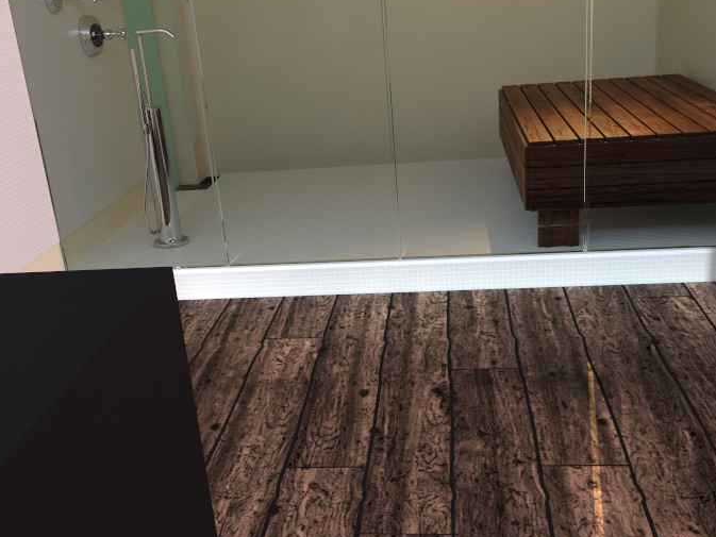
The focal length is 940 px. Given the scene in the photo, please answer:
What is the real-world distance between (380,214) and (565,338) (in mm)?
867

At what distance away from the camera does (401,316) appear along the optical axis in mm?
3402

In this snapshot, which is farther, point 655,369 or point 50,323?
point 655,369

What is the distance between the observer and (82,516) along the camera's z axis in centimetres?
108

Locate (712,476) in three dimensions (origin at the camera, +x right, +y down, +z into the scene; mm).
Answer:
(830, 491, 2256)

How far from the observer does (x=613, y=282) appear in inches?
141

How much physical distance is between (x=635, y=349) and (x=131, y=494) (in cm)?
210

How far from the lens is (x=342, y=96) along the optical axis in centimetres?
343

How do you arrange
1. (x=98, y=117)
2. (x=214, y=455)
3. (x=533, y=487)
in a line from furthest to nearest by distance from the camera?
(x=98, y=117), (x=214, y=455), (x=533, y=487)

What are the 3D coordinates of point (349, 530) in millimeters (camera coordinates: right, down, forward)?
(-19, 595, 2127)

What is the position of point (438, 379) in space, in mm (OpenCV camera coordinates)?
(244, 336, 2868)

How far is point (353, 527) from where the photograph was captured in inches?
84.0

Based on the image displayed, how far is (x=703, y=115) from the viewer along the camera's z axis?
3360 mm

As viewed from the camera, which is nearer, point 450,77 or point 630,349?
point 630,349

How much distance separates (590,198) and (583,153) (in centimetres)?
17

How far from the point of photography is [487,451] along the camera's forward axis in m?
2.43

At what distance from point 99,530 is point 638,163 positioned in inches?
108

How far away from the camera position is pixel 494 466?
2.36 m

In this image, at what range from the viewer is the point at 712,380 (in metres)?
2.75

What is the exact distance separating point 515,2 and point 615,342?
120 cm

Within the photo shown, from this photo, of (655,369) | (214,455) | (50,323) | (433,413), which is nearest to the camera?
(50,323)

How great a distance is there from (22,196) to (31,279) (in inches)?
82.4
